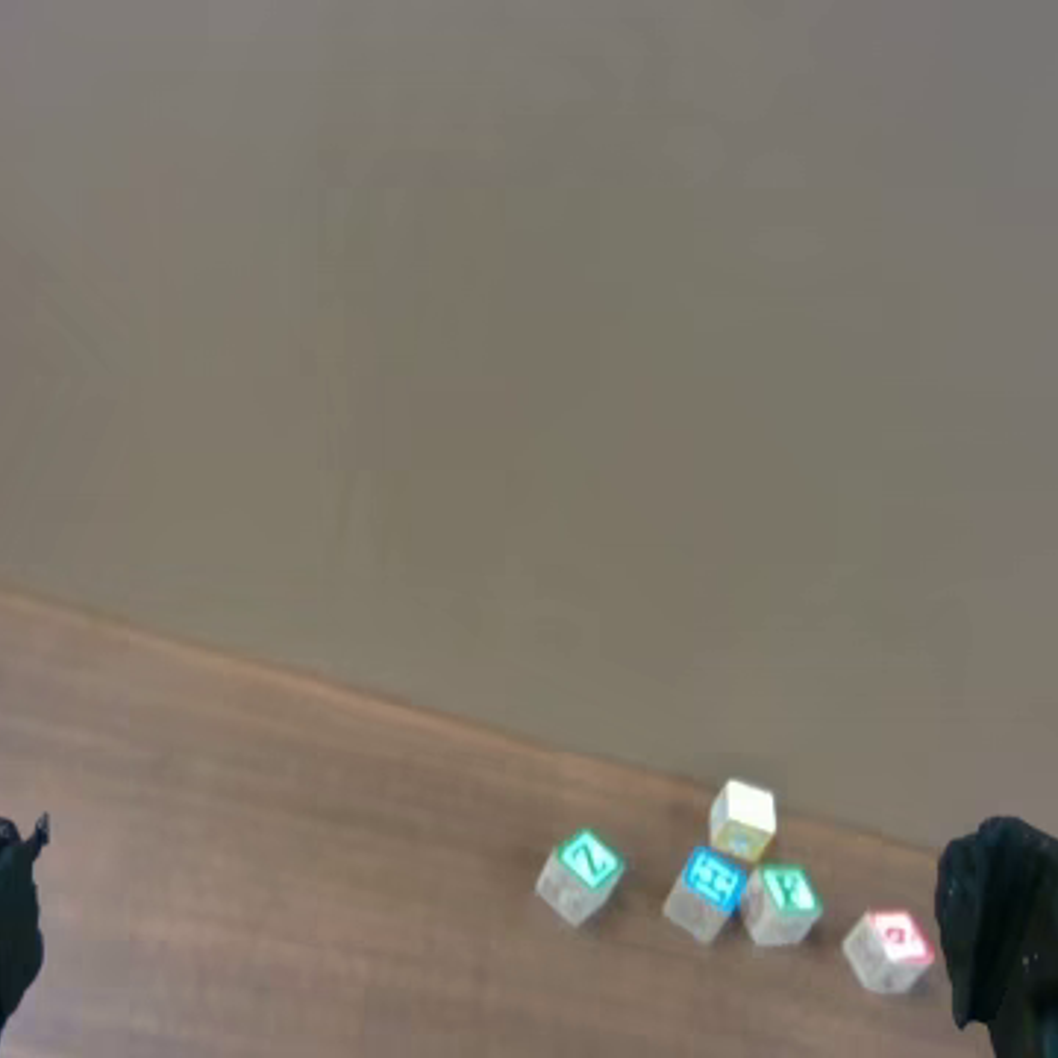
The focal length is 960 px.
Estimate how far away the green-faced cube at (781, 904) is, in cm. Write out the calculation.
Physical size ~ 4.1 cm
Opposite edges: (781, 865), (781, 944)
Size in the image = 944 - 865 = 79 px
Distance from the camera = focal length * physical size / size in the image = 960 * 4.1 / 79 = 49.8 cm
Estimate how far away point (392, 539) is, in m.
0.545
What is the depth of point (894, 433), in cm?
48.4
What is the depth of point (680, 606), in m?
0.550
